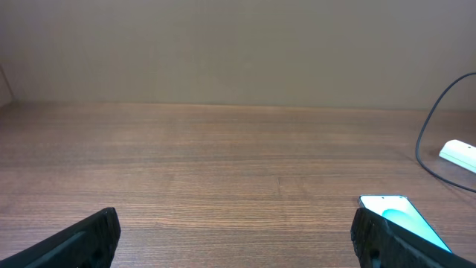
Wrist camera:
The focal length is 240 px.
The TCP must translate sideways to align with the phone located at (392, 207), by 8.3 in right.
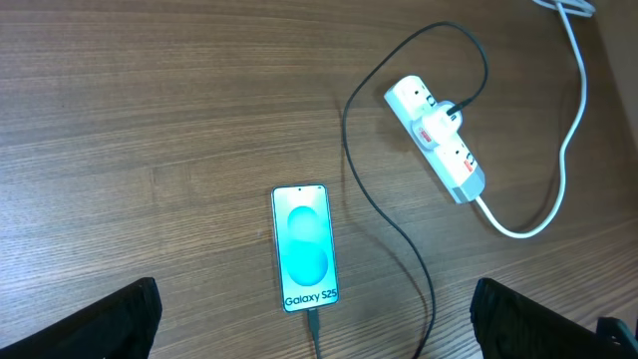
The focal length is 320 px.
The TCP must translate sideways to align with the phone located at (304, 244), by 0.7 in left.
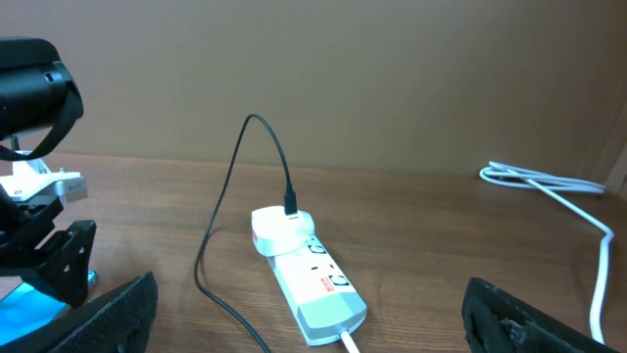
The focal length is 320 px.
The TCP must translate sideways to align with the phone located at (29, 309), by 10.4 in left.
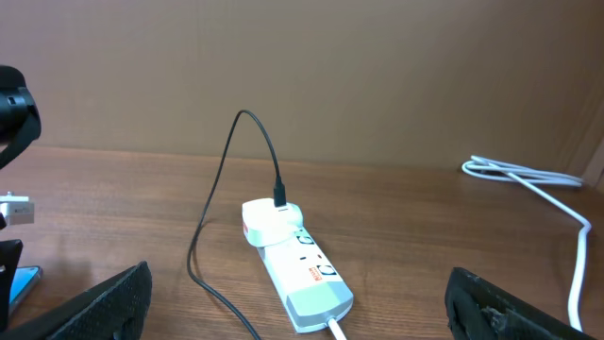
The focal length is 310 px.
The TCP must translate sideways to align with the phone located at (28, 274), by 11.3 in left.
